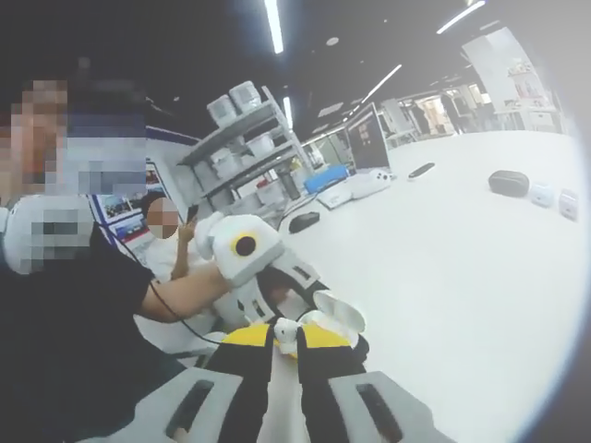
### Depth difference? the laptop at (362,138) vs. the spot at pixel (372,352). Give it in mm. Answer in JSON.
{"result_mm": 532}

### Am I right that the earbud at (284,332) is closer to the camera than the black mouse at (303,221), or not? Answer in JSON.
{"result": true}

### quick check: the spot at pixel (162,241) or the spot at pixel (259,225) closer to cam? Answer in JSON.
{"result": "spot at pixel (259,225)"}

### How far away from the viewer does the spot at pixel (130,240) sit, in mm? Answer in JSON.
{"result_mm": 1129}

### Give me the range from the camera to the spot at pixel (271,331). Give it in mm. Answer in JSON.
{"result_mm": 99}

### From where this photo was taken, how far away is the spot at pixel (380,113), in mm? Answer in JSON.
{"result_mm": 4590}

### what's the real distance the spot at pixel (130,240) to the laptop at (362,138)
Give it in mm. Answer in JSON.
{"result_mm": 1620}

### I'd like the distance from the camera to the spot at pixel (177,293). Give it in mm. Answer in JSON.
{"result_mm": 347}

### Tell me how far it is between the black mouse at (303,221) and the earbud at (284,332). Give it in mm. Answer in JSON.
{"result_mm": 451}

